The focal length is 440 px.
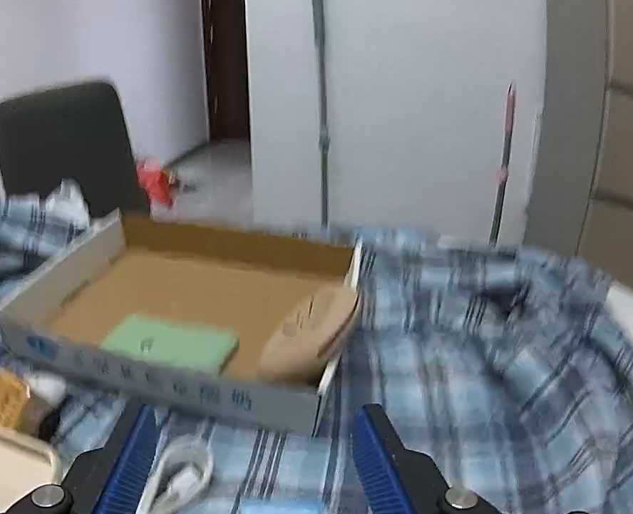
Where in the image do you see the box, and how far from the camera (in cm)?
[180,286], 37.4 cm

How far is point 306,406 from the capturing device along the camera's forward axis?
0.228 meters

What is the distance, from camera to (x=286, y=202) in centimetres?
151.5

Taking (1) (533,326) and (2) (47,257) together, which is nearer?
(1) (533,326)

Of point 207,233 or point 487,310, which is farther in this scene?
point 207,233

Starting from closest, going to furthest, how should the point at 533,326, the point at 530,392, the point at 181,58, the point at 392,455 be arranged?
the point at 392,455
the point at 530,392
the point at 533,326
the point at 181,58

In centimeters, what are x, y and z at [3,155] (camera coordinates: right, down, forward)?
(-78.7, -28.6, 89.9)

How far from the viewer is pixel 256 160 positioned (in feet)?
4.809

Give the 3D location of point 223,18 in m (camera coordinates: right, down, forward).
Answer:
(-0.784, -2.270, 3.630)

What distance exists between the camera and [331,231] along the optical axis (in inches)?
19.96

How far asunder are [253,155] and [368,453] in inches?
56.41

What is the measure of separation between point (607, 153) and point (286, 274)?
840mm

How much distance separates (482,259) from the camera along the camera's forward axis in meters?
0.398

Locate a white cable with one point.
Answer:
[173, 482]

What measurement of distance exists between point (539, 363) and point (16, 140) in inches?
45.70

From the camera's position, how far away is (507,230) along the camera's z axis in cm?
141.6

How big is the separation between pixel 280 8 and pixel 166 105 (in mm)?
2382

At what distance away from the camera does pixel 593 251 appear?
35.79 inches

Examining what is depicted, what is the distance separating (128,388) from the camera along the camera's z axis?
9.81 inches
